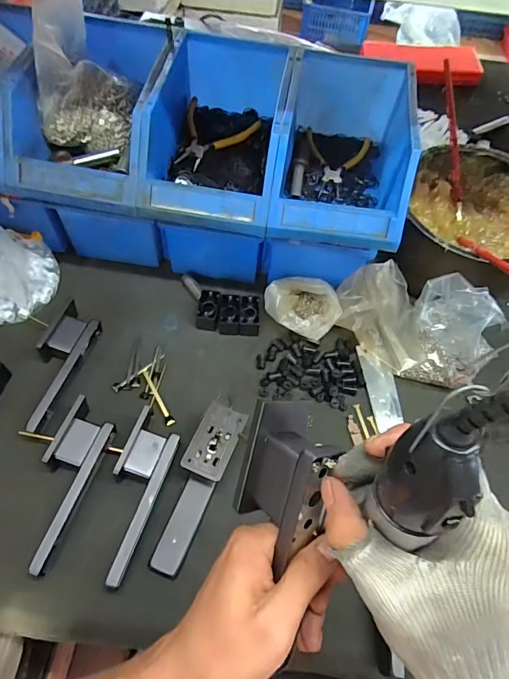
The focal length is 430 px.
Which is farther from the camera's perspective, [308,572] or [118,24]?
[118,24]

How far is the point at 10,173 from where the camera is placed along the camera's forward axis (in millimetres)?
500

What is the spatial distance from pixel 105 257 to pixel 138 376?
0.224 metres

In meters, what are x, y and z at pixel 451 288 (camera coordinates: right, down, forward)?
(0.266, -0.069, 0.583)

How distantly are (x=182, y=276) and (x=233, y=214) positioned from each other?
196 millimetres

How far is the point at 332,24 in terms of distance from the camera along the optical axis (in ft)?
7.699

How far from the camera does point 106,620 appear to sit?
434 millimetres

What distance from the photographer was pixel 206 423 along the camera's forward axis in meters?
0.504

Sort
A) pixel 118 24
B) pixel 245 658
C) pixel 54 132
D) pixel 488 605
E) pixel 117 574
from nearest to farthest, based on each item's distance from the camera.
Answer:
pixel 488 605
pixel 245 658
pixel 117 574
pixel 54 132
pixel 118 24

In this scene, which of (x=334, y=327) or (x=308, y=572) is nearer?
(x=308, y=572)

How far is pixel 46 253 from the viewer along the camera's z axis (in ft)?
2.171

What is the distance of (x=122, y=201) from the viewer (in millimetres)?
501

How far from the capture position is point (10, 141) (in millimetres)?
492

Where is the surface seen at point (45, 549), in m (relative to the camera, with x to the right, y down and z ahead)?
(-0.213, 0.214, 0.439)

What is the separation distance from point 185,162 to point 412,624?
544 mm

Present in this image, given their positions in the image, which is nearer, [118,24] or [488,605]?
[488,605]

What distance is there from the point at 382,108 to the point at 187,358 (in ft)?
1.454

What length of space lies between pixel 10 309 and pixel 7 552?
1.065 ft

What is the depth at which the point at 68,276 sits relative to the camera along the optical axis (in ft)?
2.225

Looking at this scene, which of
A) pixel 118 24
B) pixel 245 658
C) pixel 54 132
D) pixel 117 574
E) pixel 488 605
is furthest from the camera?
pixel 118 24

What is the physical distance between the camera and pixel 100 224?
633 millimetres

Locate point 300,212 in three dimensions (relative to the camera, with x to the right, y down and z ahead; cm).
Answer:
(5.2, -14.5, 49.3)

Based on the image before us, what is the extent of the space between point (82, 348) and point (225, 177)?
296 millimetres
